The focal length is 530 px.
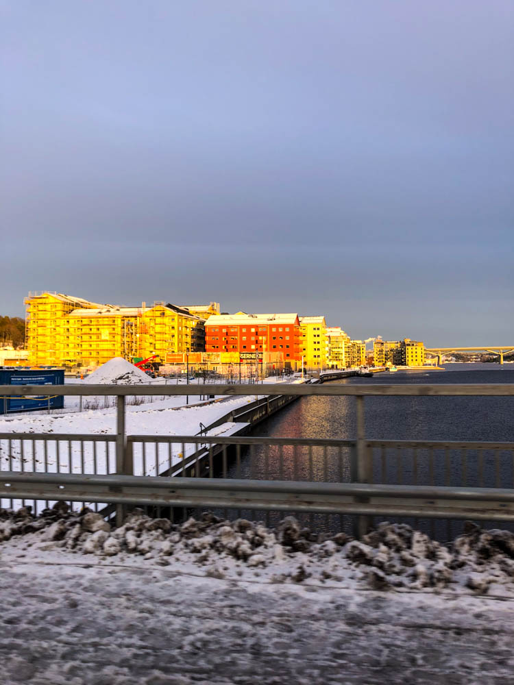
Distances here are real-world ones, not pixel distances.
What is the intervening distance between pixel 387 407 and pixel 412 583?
5999 cm

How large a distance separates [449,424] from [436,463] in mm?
22590

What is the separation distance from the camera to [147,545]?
456 centimetres

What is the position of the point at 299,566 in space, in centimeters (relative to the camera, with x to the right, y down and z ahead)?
(33, 174, 413)

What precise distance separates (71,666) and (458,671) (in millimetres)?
2049

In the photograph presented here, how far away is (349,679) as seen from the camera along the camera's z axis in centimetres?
271

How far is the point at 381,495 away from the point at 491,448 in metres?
1.30

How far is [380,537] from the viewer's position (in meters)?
4.49

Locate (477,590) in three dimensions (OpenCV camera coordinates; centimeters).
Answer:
(153, 173, 369)

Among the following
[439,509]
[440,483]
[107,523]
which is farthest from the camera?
[440,483]

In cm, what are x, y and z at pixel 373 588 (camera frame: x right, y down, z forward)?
(83, 176, 379)

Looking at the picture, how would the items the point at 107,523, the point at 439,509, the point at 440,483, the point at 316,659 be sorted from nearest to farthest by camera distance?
1. the point at 316,659
2. the point at 439,509
3. the point at 107,523
4. the point at 440,483

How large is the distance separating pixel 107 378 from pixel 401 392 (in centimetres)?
5066

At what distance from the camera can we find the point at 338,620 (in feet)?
11.0

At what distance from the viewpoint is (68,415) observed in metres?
24.3

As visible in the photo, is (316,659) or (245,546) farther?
(245,546)

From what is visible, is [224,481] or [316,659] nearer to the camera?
[316,659]

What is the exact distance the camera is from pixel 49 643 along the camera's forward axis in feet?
10.2

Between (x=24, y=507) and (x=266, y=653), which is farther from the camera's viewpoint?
(x=24, y=507)

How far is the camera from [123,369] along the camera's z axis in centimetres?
5256

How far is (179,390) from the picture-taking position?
5355 millimetres

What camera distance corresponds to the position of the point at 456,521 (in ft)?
43.5

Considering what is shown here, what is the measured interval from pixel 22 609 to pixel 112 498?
1363mm
